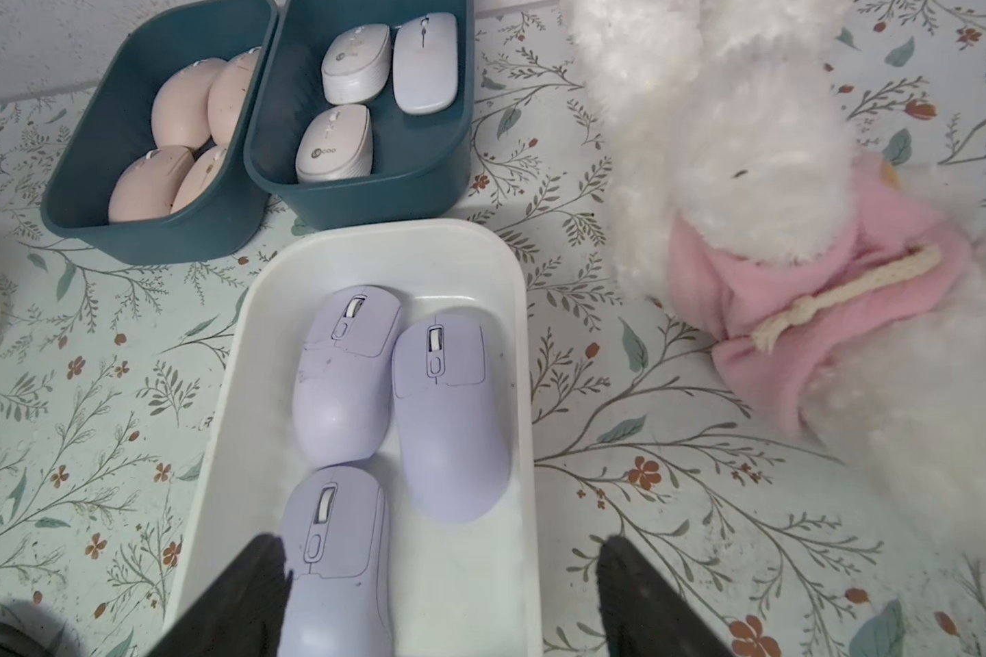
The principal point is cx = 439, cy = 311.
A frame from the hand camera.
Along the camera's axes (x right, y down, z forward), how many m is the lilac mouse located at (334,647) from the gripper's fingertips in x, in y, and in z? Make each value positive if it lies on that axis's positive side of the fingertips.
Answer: [-0.049, 0.095, 0.114]
